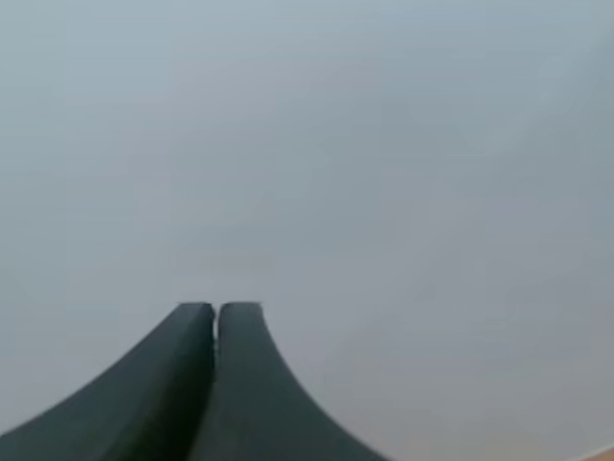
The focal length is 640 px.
- is pixel (x=276, y=286) closer than 20 cm to the camera
Write 1 for yes and 0 for no.
- 0
- As seen in the photo, which lies farther from the camera: pixel (x=591, y=238) or pixel (x=404, y=64)? Tell me briefly.
- Looks like pixel (x=591, y=238).
- how about pixel (x=140, y=314), is it farther than 20 cm from the camera
Write 1 for yes and 0 for no.
- 1
- What's the 3D distance pixel (x=522, y=430) to pixel (x=591, y=238)? Use centimetres. Roughly is fine. Tell me briefly.
- Somewhere around 18 cm.
- Is the separation between pixel (x=270, y=132) and the camera under 30 cm? Write 1 for yes and 0 for no.
- 0
- Is pixel (x=522, y=430) nearer than 43 cm to the camera or not? Write 1 for yes and 0 for no.
- 0
- How far from the camera would you say pixel (x=517, y=332) is? Use centimetres. Roughly is fine. Tell me briefly.
- 53 cm, roughly.
